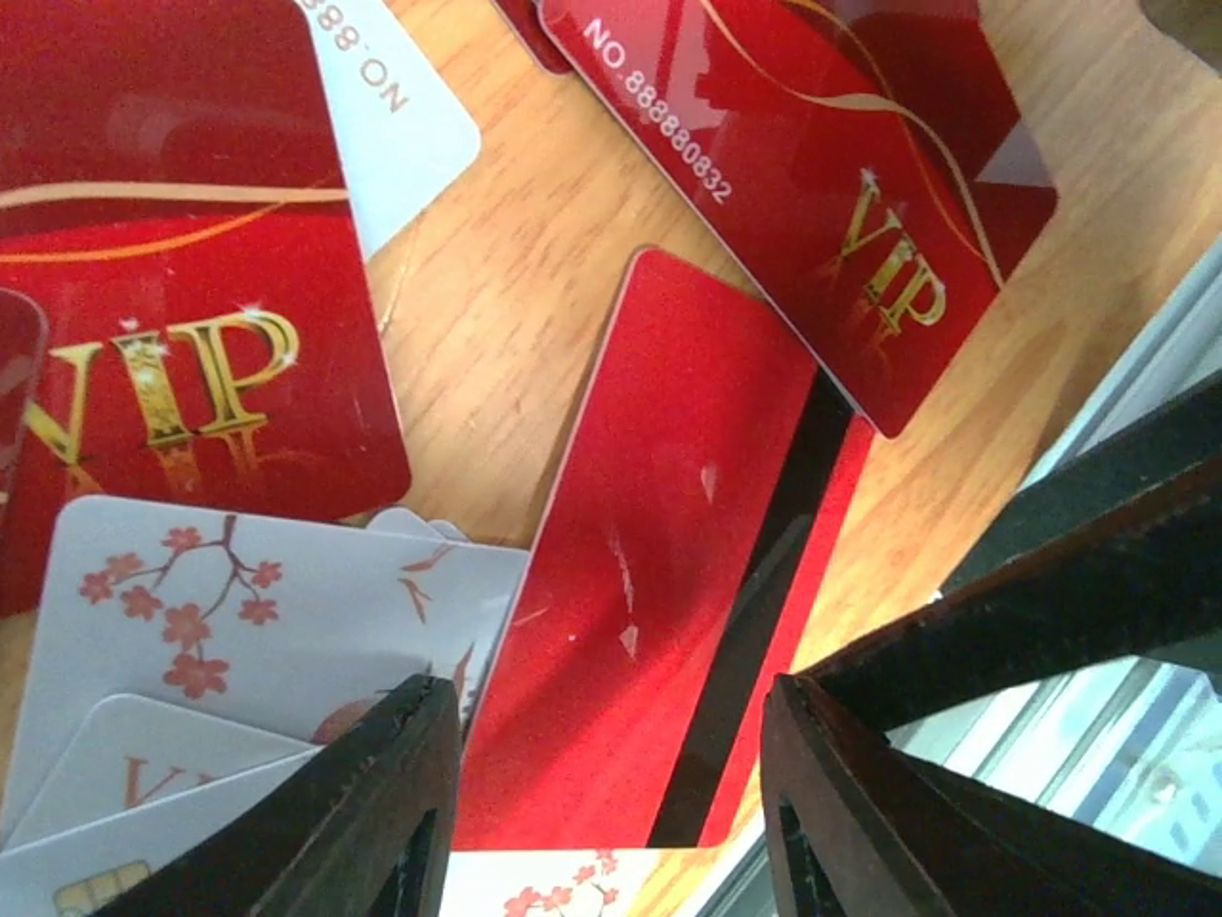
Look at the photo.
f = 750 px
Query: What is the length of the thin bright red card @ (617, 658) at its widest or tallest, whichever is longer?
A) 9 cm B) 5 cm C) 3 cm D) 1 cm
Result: A
